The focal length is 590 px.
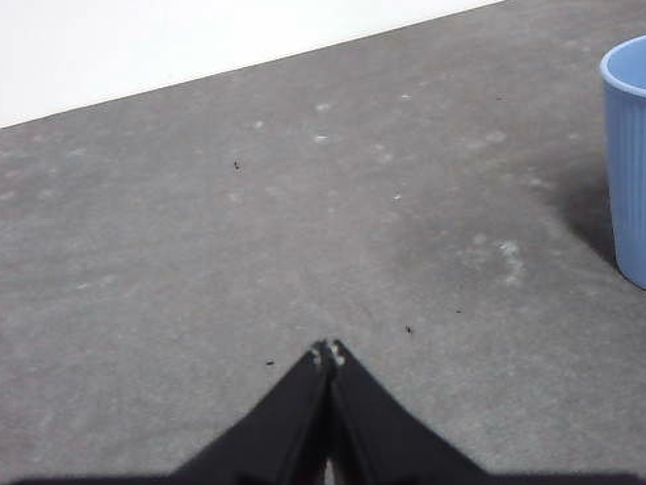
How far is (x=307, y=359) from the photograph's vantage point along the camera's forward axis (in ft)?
0.391

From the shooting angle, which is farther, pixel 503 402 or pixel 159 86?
pixel 159 86

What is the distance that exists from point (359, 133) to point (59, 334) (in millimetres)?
285

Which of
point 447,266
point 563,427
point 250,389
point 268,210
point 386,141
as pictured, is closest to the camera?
point 563,427

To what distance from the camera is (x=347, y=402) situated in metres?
0.100

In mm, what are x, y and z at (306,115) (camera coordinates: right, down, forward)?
(-16, -122, 568)

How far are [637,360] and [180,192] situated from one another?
1.144 ft

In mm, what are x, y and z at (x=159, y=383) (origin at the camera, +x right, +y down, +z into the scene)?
(-83, 71, 305)

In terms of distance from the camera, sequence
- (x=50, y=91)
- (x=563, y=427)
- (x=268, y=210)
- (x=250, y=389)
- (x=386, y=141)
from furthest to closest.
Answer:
1. (x=50, y=91)
2. (x=386, y=141)
3. (x=268, y=210)
4. (x=250, y=389)
5. (x=563, y=427)

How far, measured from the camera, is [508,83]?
54.0cm

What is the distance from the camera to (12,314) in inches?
15.01

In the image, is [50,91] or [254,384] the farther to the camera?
[50,91]

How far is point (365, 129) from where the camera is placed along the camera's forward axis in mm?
517

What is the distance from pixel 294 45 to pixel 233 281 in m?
0.470

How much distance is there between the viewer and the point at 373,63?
2.152 feet

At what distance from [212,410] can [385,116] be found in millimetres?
334

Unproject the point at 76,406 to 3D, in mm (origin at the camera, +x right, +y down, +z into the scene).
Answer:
(-123, 82, 302)

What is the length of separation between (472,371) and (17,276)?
0.319 meters

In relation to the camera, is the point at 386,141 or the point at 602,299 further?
the point at 386,141

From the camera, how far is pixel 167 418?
28.4 cm

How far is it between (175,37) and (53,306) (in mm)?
435

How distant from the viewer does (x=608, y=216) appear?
34.9 cm

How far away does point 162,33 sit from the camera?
70.4 centimetres
